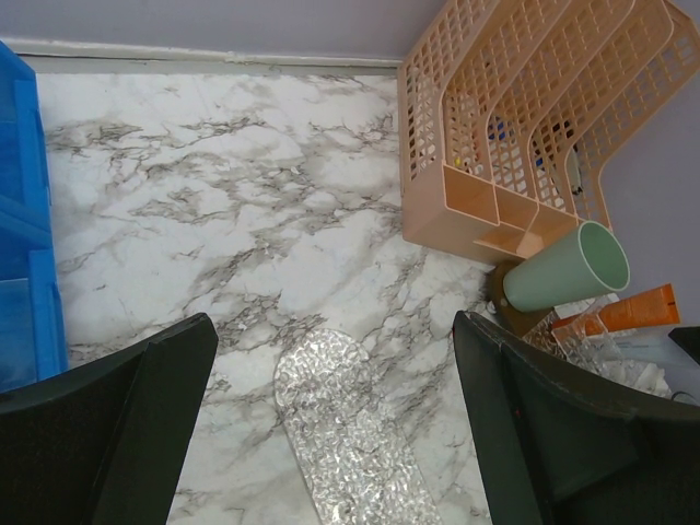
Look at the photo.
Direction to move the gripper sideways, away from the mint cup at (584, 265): left.
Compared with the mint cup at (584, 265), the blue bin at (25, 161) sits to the left in the photo.
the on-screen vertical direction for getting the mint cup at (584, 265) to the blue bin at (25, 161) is up
